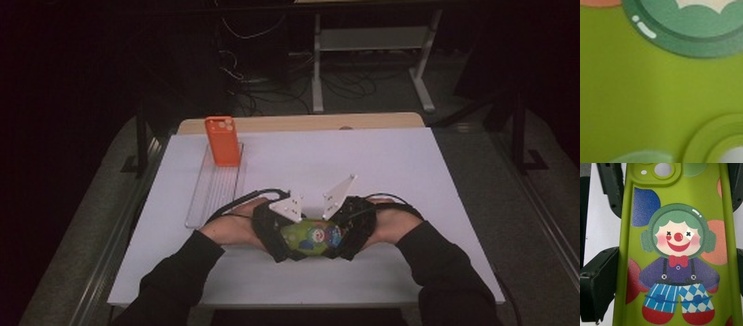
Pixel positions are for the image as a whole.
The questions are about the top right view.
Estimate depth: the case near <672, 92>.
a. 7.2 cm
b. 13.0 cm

a. 7.2 cm

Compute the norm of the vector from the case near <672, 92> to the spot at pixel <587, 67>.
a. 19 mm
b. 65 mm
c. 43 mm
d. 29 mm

a. 19 mm

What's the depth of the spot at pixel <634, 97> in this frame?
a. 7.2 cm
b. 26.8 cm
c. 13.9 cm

a. 7.2 cm

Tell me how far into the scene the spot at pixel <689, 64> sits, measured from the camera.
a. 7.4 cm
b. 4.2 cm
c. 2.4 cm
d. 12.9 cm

a. 7.4 cm

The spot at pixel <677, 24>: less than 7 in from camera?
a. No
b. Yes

b. Yes

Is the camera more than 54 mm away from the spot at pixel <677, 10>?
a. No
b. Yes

b. Yes

